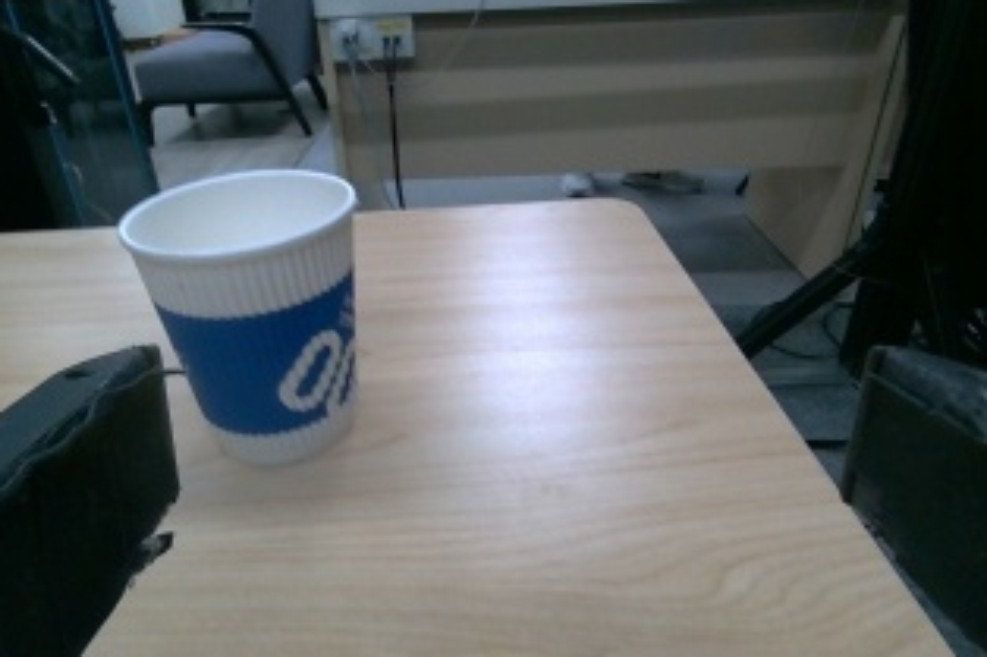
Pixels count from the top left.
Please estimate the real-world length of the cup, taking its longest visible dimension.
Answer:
~10.8 centimeters
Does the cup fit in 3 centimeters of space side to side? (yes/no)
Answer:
no
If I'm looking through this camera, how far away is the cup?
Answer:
~21.5 centimeters
